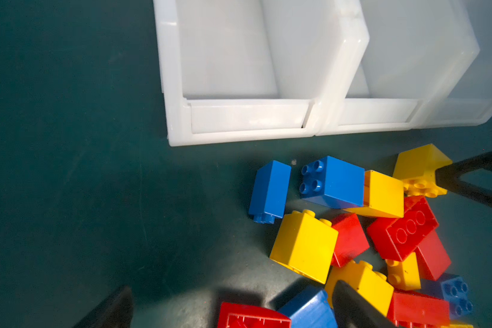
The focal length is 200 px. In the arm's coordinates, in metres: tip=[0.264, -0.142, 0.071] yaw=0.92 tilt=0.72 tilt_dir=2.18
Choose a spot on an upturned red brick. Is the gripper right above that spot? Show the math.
Upturned red brick: pixel (253, 319)
Going straight down, the gripper lands at: (208, 256)
Offset right in the picture ≈ 0.030 m
Offset up in the picture ≈ -0.038 m
Picture right, in the arm's axes = (cos(yaw), sin(yaw)) = (cos(0.92), sin(0.92)) = (0.606, 0.796)
Picture up, in the arm's axes = (-sin(yaw), cos(yaw)) = (-0.796, 0.606)
Move = offset right × picture right + offset up × picture up = 0.030 × (0.606, 0.796) + (-0.038) × (-0.796, 0.606) = (0.048, 0.001) m
Goal = tip + move = (0.264, -0.142) + (0.048, 0.001) = (0.312, -0.141) m
Distance to move = √(0.048² + 0.001²) = 0.048 m
Lined up (within 0.02 m)? 0.048 ≥ 0.02, so no
